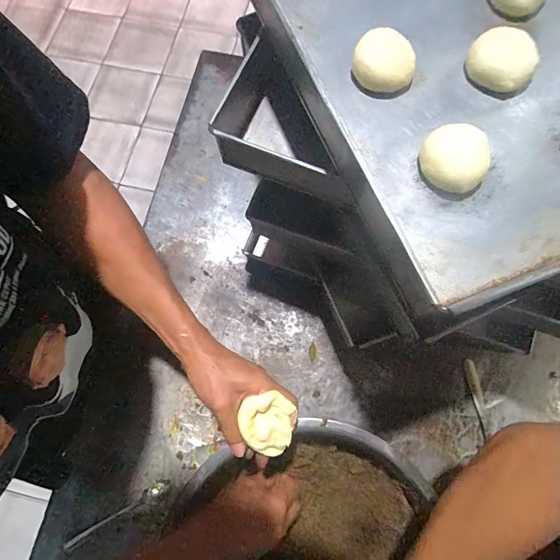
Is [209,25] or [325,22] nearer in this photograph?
[325,22]

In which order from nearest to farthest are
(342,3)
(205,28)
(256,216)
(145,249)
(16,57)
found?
(16,57) → (145,249) → (256,216) → (342,3) → (205,28)

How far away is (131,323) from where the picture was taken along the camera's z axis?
558mm

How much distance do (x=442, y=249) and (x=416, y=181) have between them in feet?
0.211

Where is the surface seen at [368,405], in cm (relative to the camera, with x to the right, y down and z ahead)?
(13.8, 19.6, 53.4)

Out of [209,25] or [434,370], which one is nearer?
[434,370]

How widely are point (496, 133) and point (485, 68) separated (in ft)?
0.202

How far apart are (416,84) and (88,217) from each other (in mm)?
345

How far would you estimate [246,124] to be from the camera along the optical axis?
395 mm

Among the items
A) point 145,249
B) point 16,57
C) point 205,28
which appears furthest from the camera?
point 205,28

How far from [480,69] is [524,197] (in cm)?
12.5

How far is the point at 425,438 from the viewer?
0.519 meters

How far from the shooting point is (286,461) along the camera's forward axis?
48.9 cm

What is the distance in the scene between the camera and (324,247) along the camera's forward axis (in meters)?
0.418

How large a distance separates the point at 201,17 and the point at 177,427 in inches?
80.28

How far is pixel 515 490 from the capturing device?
0.279m

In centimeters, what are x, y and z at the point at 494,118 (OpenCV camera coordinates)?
(19.7, -14.8, 31.4)

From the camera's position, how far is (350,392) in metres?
0.541

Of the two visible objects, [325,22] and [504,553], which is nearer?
[504,553]

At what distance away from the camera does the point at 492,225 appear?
291mm

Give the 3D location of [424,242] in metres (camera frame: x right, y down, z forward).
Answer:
(0.120, -0.031, 0.284)

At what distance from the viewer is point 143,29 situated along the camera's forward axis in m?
1.785

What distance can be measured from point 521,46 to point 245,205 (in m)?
0.428
